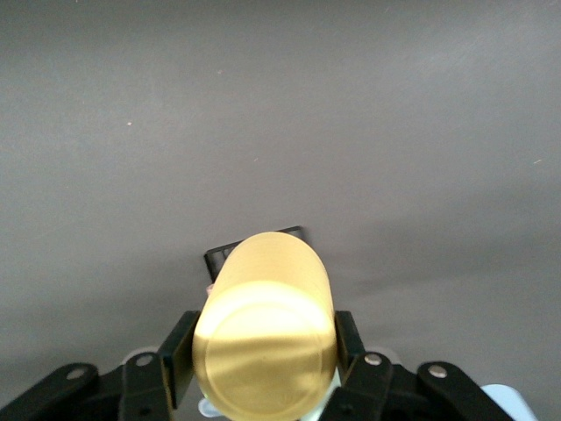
farther object (the surface at (505, 55) | the surface at (100, 300)): surface at (100, 300)
z offset the surface at (336, 186) from the surface at (223, 343) (inches): 11.6
the surface at (181, 338) compared to the surface at (513, 351), nearer: surface at (181, 338)
measured distance the surface at (513, 351) to the surface at (336, 186) (inches): 13.0
